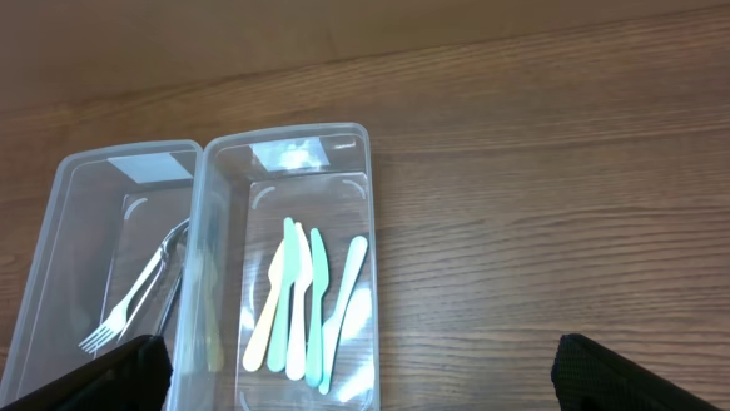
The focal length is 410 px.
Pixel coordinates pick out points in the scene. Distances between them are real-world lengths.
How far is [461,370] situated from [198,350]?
0.272 meters

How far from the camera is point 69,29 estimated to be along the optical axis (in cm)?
50.6

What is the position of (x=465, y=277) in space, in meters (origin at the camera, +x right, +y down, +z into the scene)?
(0.111, 0.080, 0.455)

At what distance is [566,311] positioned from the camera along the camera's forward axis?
428mm

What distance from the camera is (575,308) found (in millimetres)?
428

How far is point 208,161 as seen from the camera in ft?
1.457

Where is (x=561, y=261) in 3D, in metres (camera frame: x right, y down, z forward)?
(0.214, 0.061, 0.447)

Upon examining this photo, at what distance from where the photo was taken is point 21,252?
21.72 inches

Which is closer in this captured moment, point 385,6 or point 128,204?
point 385,6

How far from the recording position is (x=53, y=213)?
44.8 centimetres

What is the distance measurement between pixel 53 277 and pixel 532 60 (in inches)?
25.28

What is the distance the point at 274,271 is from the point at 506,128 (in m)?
0.336

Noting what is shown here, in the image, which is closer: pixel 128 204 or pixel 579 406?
pixel 579 406

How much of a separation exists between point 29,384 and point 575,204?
2.020ft

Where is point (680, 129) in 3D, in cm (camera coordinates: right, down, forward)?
(37.0, -8.9, 48.0)

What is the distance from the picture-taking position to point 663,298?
1.376ft

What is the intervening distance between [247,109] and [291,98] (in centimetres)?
6.7

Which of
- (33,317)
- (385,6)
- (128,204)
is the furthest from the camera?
(128,204)

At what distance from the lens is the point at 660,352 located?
1.321 feet

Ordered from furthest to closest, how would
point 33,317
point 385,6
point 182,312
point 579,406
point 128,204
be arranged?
point 128,204, point 385,6, point 33,317, point 182,312, point 579,406

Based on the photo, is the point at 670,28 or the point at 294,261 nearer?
the point at 294,261

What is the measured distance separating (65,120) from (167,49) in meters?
0.235

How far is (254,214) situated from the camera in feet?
1.700
